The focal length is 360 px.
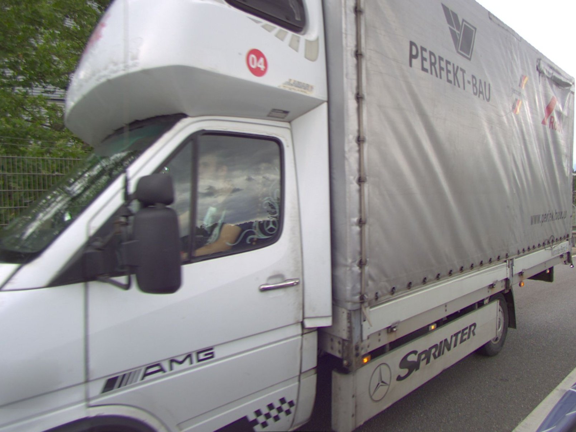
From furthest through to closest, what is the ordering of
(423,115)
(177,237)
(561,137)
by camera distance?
1. (561,137)
2. (177,237)
3. (423,115)

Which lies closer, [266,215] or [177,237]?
[266,215]

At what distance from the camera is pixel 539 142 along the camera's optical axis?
13.1 feet

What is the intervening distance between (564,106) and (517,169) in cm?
191

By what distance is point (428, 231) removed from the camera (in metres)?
2.39

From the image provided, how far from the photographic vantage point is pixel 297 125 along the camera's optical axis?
6.66 ft

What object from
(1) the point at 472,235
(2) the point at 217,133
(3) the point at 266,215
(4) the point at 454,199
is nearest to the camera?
(2) the point at 217,133

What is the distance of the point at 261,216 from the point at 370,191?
631mm

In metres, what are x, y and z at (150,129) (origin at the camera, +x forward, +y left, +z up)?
(2.22, 0.85, 0.52)

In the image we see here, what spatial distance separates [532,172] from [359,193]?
2.74 meters

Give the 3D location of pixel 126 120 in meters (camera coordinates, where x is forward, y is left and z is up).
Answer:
(2.22, 1.00, 0.57)

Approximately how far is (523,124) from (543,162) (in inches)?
32.6

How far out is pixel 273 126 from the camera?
1909mm

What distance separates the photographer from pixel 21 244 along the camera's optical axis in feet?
6.48

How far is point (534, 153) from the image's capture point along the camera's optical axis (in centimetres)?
384

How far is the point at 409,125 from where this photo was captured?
2.06 m

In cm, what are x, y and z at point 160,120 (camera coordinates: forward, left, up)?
(204, 73, 52)

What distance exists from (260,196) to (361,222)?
629mm

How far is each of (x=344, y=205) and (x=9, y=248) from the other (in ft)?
6.22

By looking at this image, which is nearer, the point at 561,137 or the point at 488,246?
the point at 488,246

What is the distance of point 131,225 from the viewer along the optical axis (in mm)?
1512

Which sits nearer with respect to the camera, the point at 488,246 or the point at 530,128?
the point at 488,246

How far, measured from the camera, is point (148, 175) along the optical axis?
5.42ft
